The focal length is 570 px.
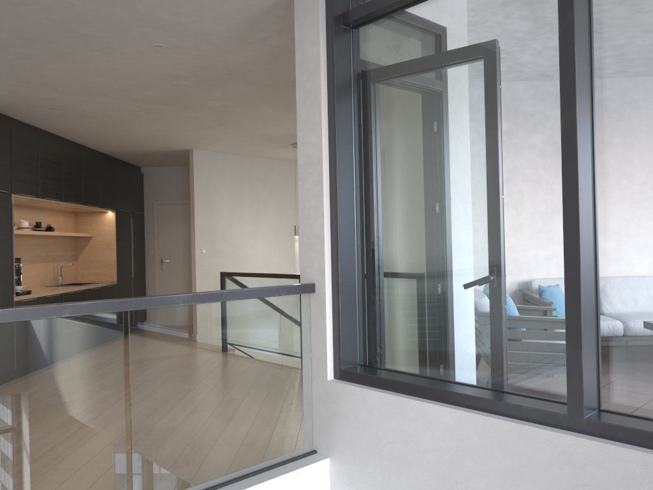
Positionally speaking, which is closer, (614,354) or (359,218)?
(614,354)

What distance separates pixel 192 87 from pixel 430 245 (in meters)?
3.11

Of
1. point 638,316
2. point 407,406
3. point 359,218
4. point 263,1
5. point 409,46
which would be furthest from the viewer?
point 263,1

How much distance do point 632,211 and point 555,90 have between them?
56 cm

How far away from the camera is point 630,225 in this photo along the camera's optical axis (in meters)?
2.02

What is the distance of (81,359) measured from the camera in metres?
2.18

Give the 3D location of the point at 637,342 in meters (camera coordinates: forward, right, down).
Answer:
(2.00, 1.10, 0.35)

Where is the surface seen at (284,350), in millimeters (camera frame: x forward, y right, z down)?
(2869, -212, 535)

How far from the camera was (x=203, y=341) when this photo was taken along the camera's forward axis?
2547 mm

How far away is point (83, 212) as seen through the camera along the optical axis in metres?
8.29

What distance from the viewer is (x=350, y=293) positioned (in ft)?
9.75

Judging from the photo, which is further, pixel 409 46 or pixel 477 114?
pixel 409 46

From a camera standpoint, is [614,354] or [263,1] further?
[263,1]

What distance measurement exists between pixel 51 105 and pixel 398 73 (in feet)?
13.2

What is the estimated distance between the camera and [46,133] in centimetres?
653

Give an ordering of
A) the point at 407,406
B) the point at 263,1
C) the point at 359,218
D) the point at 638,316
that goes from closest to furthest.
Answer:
the point at 638,316 → the point at 407,406 → the point at 359,218 → the point at 263,1

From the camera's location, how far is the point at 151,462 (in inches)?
93.3

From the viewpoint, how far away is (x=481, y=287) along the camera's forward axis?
8.07 ft

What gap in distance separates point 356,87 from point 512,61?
0.89m

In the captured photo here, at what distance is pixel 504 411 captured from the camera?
2247 millimetres

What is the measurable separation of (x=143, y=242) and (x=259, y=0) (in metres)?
6.98

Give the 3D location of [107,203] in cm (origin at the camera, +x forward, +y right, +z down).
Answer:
(808, -313, -59)

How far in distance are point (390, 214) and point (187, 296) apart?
1.07 meters
